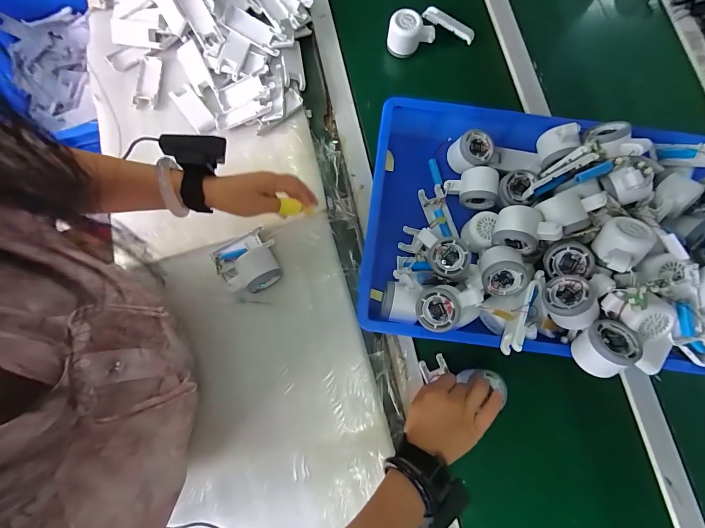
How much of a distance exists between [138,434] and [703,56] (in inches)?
42.14

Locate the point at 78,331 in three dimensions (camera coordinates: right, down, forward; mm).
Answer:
(-201, 49, 246)

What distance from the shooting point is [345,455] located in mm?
485

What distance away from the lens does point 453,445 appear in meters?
0.395

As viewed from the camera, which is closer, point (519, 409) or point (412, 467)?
point (412, 467)

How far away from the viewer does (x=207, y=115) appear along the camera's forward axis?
59.9 cm

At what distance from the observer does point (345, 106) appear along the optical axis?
612mm

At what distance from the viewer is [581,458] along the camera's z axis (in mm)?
621

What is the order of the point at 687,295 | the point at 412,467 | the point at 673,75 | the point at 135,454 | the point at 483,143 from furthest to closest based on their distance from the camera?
1. the point at 673,75
2. the point at 483,143
3. the point at 687,295
4. the point at 412,467
5. the point at 135,454

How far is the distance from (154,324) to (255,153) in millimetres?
349

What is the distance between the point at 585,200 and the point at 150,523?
57.9 cm

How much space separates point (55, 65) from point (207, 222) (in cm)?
71.8

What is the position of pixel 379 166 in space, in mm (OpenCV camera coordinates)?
(46, -166, 573)

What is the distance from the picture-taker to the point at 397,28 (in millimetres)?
589

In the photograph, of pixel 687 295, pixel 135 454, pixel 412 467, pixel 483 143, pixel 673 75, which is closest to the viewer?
pixel 135 454

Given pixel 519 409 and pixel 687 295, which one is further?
pixel 519 409

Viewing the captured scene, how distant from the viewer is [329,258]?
1.806 feet

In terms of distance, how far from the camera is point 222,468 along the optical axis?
478mm

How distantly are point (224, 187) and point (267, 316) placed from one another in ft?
0.766

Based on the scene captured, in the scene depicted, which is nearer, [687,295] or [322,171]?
[687,295]

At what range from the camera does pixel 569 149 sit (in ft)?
1.655

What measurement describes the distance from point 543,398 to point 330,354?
0.495 m

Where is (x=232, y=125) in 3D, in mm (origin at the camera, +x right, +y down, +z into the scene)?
(-208, -240, 584)
